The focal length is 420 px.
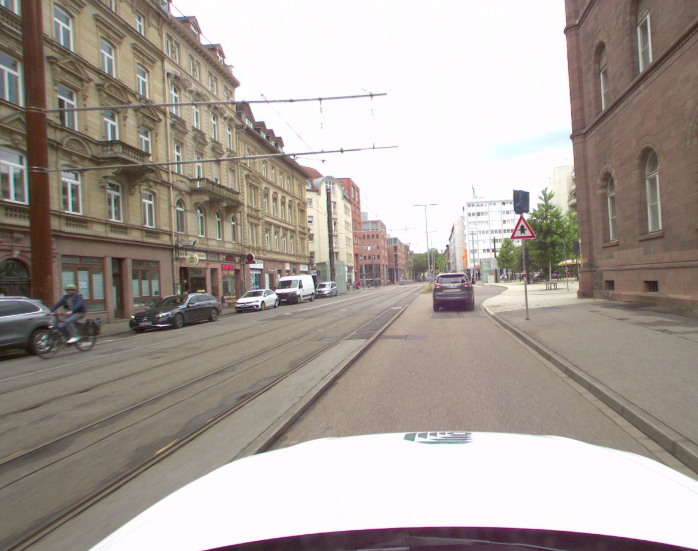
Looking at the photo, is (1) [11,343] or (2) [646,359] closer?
(2) [646,359]

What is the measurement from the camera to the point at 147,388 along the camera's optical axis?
696 cm

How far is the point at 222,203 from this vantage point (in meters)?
33.3

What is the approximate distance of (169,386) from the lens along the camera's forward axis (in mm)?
7100

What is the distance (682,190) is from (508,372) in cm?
837

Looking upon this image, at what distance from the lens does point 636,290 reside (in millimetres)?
12434

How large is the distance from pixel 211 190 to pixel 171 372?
2570cm

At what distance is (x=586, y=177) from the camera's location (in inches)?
647

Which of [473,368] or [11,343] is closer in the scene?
[473,368]

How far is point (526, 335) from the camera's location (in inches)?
359

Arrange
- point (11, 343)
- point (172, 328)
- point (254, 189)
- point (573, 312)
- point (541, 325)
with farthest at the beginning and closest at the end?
point (254, 189)
point (172, 328)
point (11, 343)
point (573, 312)
point (541, 325)

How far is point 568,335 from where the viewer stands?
808 centimetres

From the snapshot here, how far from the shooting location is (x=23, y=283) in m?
19.7

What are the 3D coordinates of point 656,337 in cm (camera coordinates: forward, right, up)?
(648, 545, -110)

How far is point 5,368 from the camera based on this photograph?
11557mm

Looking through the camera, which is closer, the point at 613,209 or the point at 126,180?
the point at 613,209

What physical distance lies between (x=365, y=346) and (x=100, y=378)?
184 inches

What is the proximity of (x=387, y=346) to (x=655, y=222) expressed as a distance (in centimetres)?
1024

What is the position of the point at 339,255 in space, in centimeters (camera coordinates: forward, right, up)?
(7548, -95, 353)

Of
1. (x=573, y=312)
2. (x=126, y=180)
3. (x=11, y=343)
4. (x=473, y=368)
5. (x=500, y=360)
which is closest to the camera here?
(x=473, y=368)

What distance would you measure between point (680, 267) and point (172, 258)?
89.7 ft

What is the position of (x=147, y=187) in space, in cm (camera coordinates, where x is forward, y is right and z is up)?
(2710, -1123, 507)

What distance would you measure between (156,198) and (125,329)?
9.69 m
